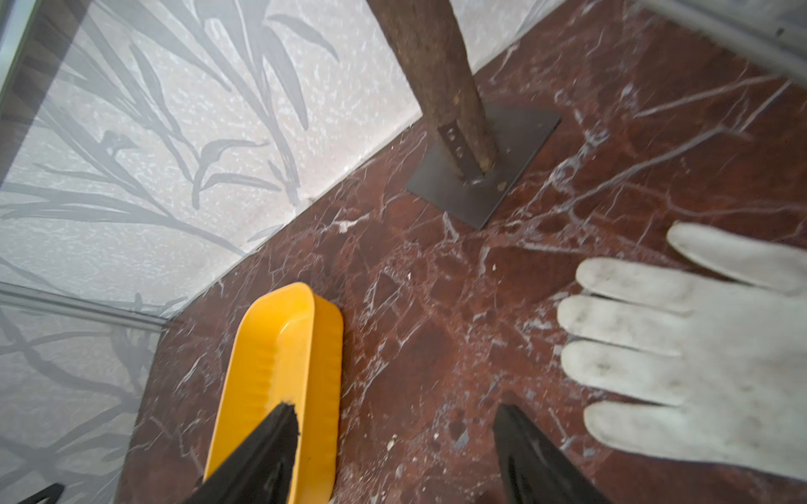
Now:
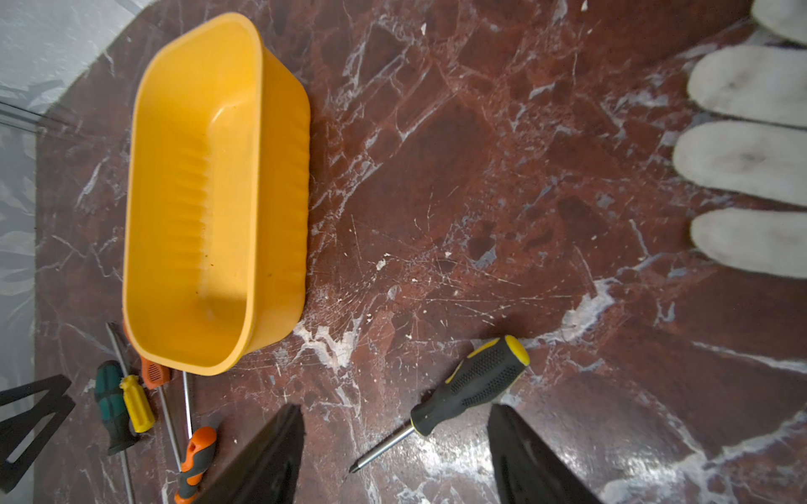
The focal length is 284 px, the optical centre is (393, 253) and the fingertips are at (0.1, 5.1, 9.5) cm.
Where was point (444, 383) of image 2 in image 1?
out of view
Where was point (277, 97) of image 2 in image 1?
[322, 325]
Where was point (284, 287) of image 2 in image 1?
[320, 468]
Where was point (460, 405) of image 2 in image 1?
out of view
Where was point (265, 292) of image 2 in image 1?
[305, 474]
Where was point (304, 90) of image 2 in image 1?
[339, 312]
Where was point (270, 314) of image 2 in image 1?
[307, 494]
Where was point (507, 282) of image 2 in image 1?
[479, 461]
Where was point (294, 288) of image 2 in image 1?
[327, 469]
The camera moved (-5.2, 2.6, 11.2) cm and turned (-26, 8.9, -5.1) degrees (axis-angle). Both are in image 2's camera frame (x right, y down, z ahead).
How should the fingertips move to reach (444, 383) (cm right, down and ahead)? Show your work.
In image 1: out of view, so can't triangulate
Depth: about 18.0 cm
Right of the camera: about 3.2 cm
Down from the camera: about 7.6 cm
From the fingertips = (right, down, depth) - fingertips = (3.2, 7.6, 18.0) - (0.1, 5.1, 9.5) = (3.1, 2.5, 8.5) cm
Between the fingers? no
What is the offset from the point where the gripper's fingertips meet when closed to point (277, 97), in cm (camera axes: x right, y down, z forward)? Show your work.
In image 1: (322, 325)
Lens distortion: small, but non-square pixels can throw off triangulation
Depth: about 20.3 cm
Right of the camera: about -8.3 cm
Down from the camera: about -10.5 cm
From the fingertips = (right, down, depth) - fingertips = (-8.3, -10.5, 20.3) - (0.1, 5.1, 9.5) = (-8.4, -15.6, 10.8) cm
Between the fingers? no
